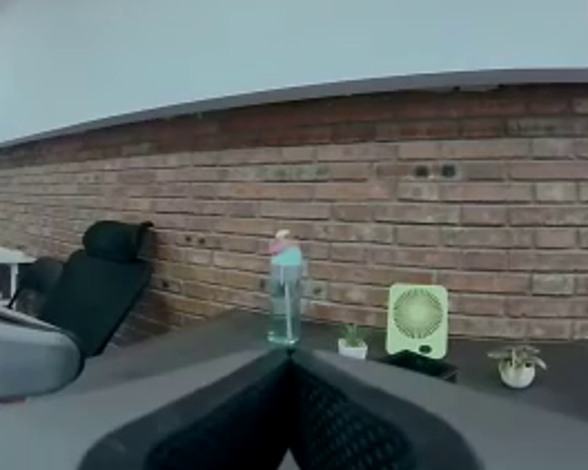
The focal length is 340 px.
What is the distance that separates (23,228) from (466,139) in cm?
238.8

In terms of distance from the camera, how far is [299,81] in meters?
0.879

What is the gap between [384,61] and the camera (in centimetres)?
78.0

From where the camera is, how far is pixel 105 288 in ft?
3.576

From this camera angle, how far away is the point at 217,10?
3.296 ft

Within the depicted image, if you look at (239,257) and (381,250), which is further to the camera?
(239,257)

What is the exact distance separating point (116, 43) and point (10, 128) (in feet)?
3.707

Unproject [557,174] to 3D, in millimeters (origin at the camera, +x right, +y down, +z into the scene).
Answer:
(686, -139, 731)

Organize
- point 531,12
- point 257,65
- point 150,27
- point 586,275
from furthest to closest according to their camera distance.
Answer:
point 150,27, point 257,65, point 586,275, point 531,12

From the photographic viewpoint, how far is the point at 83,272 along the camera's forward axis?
3.897 feet

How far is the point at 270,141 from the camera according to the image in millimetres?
1071

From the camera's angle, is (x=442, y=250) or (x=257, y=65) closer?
(x=442, y=250)

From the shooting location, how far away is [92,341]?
963 millimetres

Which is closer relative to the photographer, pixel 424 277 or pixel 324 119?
pixel 424 277

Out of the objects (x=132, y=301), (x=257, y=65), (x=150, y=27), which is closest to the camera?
(x=257, y=65)

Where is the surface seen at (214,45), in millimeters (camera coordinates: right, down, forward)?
(-270, -629, 1005)

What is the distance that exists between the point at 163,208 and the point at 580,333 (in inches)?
55.60

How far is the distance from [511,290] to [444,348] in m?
0.263

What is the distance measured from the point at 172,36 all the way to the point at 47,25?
1.278 meters

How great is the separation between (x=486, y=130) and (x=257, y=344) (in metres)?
0.810

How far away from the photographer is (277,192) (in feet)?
3.488

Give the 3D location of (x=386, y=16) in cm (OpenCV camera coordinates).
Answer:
(25.0, -58.1, 77.2)

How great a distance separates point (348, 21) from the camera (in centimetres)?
81.6
